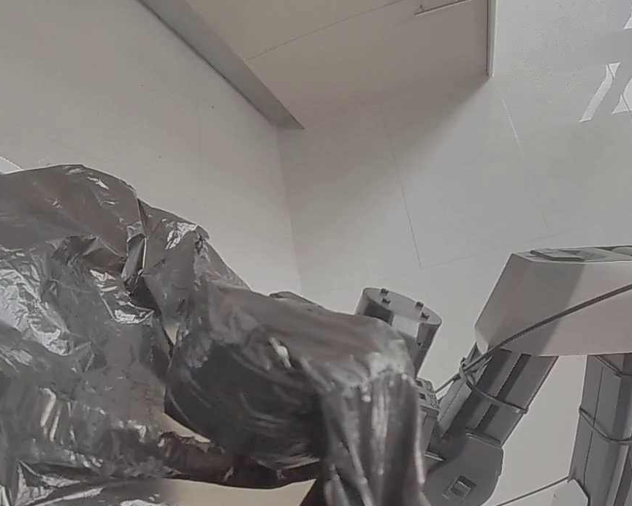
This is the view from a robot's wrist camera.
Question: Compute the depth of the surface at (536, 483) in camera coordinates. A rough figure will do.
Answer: Looks like 875 millimetres.

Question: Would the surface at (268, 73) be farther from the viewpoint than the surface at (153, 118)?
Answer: Yes.

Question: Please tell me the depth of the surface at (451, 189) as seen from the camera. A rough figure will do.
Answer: Its depth is about 1113 millimetres.

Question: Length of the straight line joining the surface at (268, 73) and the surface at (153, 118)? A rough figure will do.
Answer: I'd say 407 millimetres.

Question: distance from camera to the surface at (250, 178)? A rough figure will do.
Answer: Roughly 1111 millimetres from the viewpoint.

